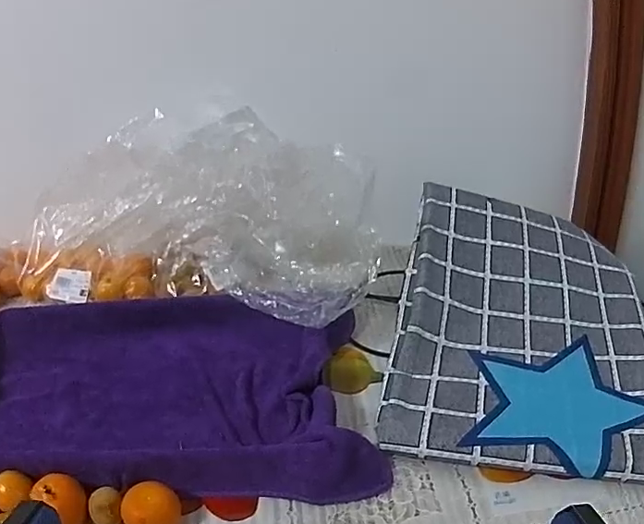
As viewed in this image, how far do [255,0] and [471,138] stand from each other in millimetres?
309

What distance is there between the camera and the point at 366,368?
0.500m

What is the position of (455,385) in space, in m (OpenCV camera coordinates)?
(0.108, 0.098, 0.443)

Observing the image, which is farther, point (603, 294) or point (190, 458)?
point (603, 294)

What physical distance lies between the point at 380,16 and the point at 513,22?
0.164 metres

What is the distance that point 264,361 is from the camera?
0.497m

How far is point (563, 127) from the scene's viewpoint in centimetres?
68.9

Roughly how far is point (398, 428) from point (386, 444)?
1.5 centimetres

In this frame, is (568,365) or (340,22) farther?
(340,22)

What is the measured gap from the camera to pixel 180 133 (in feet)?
2.116

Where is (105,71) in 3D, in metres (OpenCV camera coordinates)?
(-0.249, -0.230, 0.611)

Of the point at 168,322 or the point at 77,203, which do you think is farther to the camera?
the point at 77,203

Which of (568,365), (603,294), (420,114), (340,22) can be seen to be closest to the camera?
(568,365)

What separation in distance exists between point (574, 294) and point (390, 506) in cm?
28.6

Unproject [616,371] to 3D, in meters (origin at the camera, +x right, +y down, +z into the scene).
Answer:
(0.254, 0.086, 0.436)

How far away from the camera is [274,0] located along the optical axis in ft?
1.965

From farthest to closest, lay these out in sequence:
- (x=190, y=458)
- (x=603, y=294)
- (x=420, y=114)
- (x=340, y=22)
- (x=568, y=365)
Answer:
1. (x=420, y=114)
2. (x=340, y=22)
3. (x=603, y=294)
4. (x=568, y=365)
5. (x=190, y=458)

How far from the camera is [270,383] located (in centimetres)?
47.1

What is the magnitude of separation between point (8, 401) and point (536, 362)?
1.536ft

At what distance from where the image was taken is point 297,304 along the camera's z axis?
0.516 meters

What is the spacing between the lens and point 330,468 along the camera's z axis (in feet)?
1.183

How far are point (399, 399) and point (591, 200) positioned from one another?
44.7 cm

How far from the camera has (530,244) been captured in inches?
22.02
